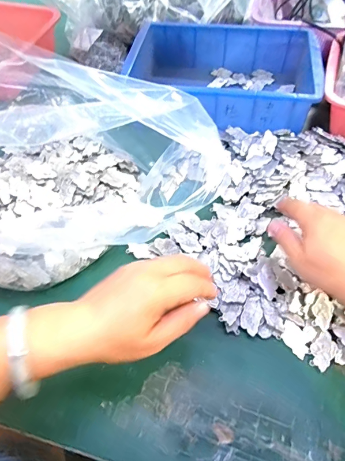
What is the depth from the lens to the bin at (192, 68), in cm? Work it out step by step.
Edges: (121, 73), (324, 79)
Physical size parallel to the image plane ≈ 34.4 cm
Size in the image = √((324 − 121)² + (79 − 73)²) = 203 px
Focal length ≈ 340 px
Distance from the camera = focal length × physical size / size in the image = 340 × 34.4 / 203 = 57.6 cm
